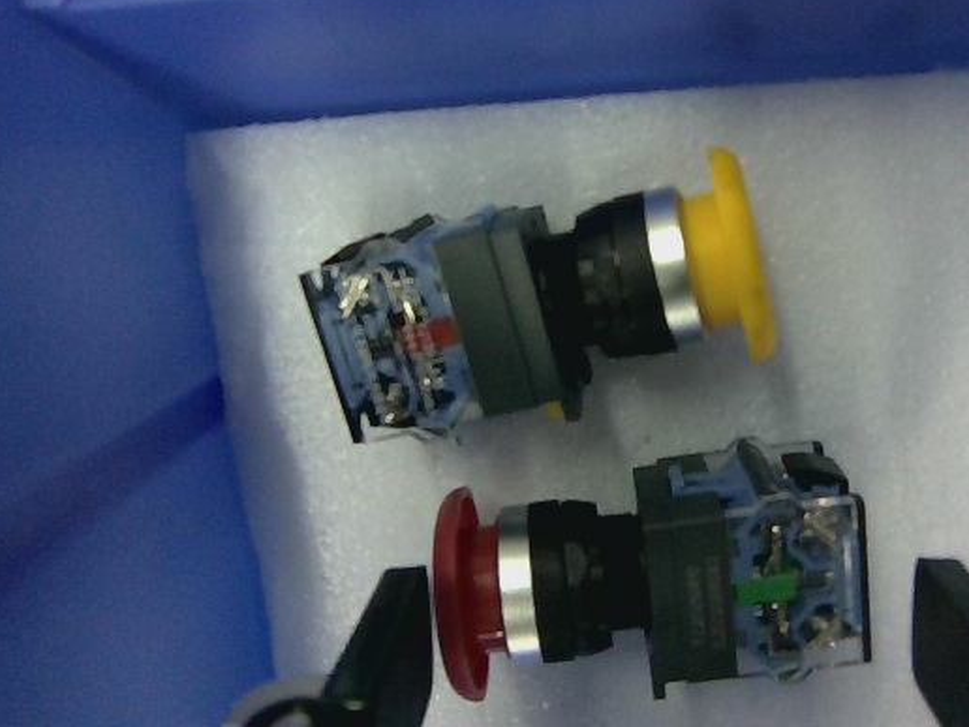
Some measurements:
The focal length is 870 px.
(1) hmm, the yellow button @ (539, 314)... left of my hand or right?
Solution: left
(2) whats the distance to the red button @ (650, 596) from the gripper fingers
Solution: about 4 millimeters
